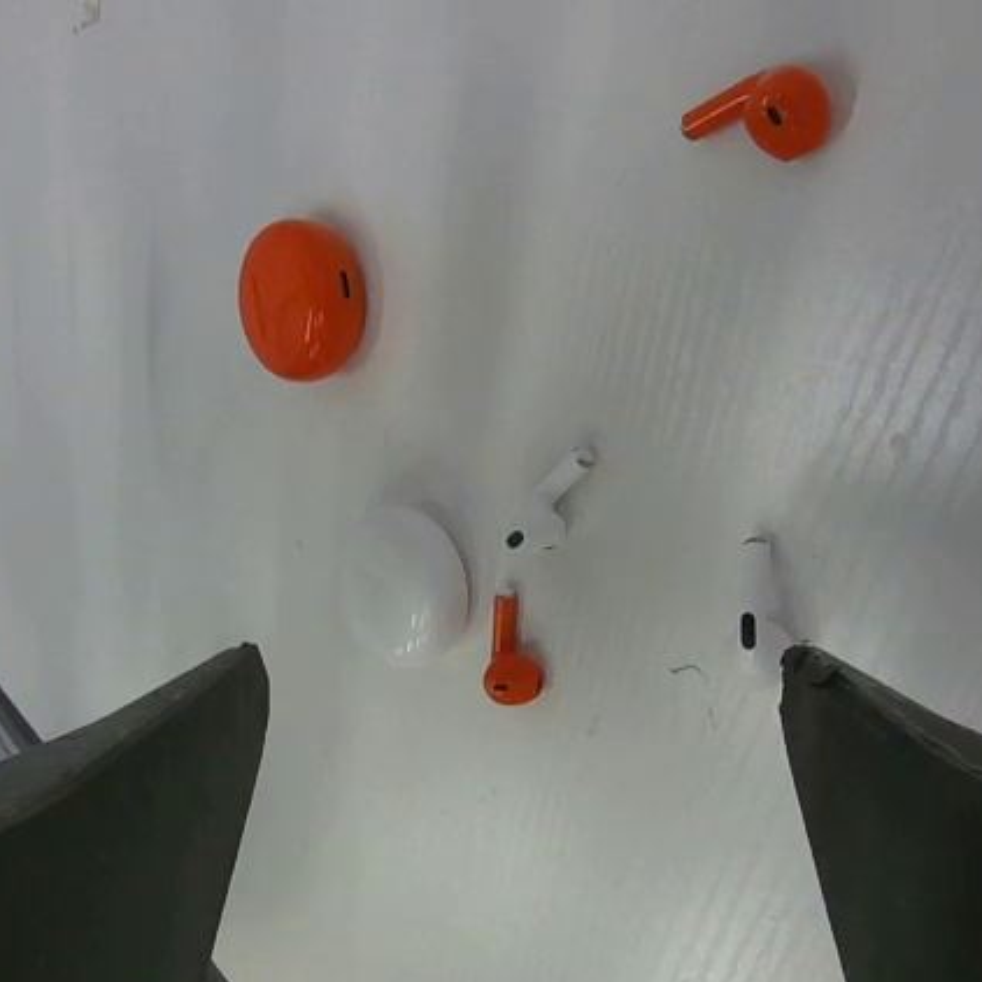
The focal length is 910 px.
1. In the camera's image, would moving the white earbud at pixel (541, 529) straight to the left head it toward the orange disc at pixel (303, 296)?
yes
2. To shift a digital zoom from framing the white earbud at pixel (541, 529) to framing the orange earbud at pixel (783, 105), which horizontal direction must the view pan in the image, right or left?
right
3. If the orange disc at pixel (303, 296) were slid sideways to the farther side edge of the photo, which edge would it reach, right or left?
right
